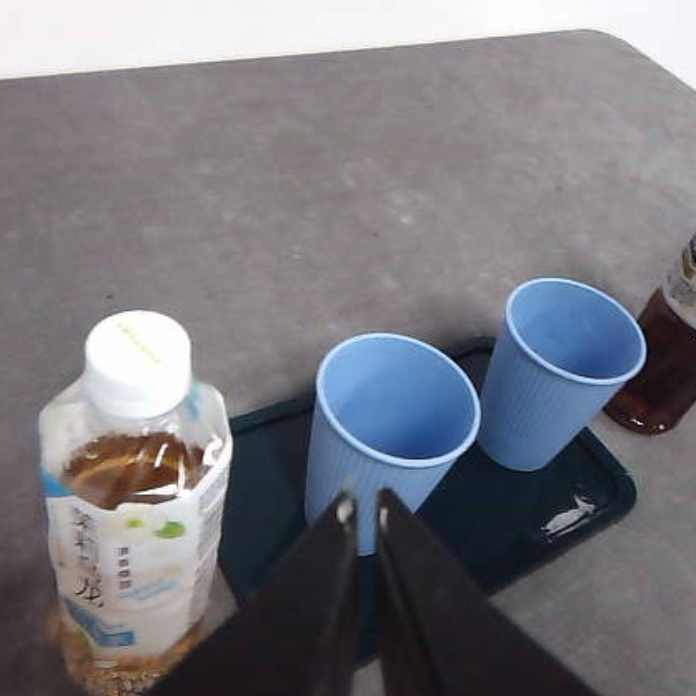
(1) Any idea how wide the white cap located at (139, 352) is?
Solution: 3.0 centimeters
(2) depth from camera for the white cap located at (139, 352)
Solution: 22.9 centimeters
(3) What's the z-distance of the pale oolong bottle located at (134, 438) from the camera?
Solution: 23.8 centimeters
